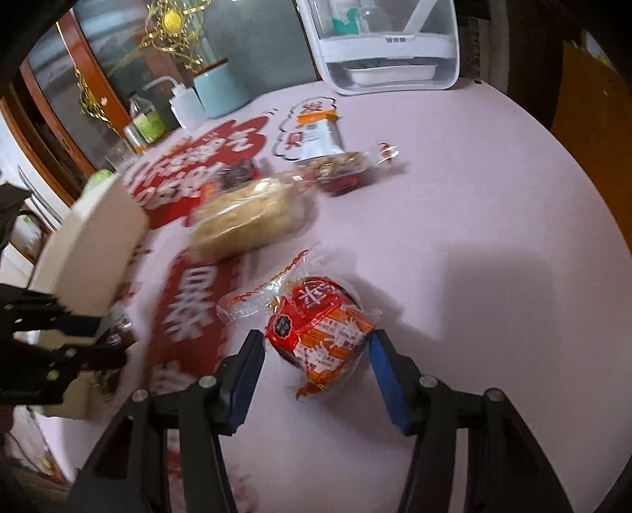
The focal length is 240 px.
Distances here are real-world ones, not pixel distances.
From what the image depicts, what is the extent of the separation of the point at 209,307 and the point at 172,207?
19.0cm

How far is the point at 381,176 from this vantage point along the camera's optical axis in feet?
0.685

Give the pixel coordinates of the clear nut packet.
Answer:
(344, 173)

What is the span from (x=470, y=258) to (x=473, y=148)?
160 mm

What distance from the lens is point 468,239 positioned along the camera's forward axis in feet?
0.507

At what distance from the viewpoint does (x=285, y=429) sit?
0.399 ft

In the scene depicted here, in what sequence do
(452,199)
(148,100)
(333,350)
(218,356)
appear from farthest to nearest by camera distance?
(148,100)
(452,199)
(218,356)
(333,350)

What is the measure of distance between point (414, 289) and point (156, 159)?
0.601m

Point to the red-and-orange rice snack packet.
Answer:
(319, 335)

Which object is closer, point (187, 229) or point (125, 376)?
point (125, 376)

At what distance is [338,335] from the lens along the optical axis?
101 millimetres

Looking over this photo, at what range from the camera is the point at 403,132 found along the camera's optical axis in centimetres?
24.3

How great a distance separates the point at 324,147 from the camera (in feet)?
0.735

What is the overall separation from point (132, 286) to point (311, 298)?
240 millimetres

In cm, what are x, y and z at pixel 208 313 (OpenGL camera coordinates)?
(-8.6, -3.3, -17.7)

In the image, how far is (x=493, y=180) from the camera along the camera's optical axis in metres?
0.177

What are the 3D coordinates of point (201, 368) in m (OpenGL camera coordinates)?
(-0.085, -0.071, -0.153)

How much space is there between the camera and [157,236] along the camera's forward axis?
0.840 feet

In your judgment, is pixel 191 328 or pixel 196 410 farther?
pixel 191 328
